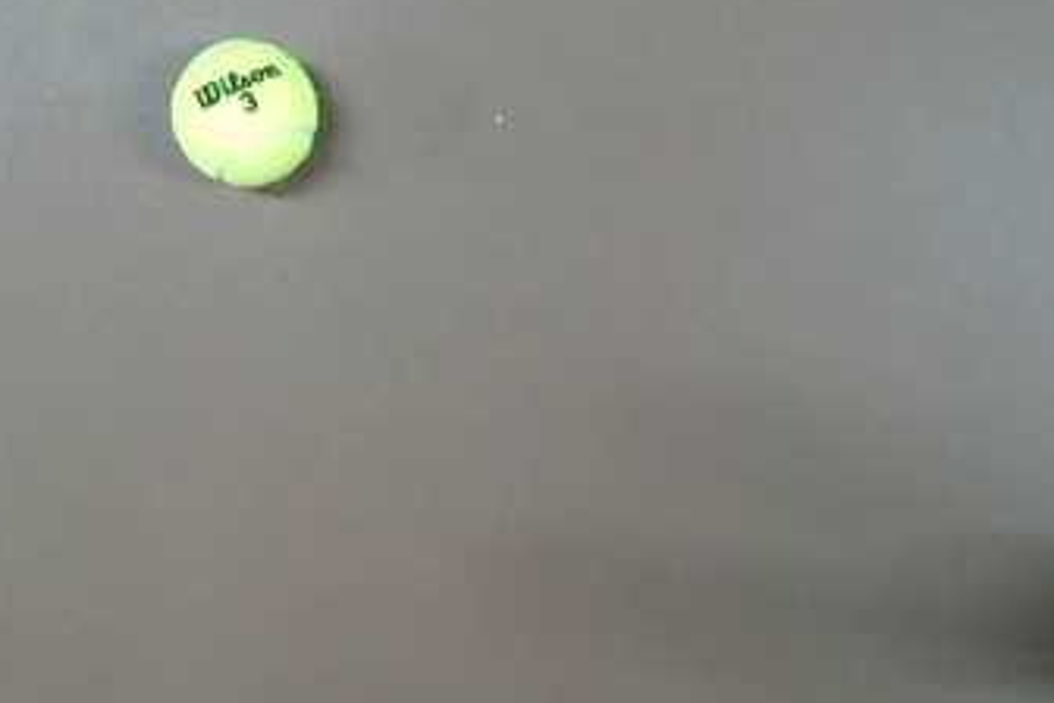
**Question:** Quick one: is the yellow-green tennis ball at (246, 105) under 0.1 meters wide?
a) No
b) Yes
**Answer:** b)

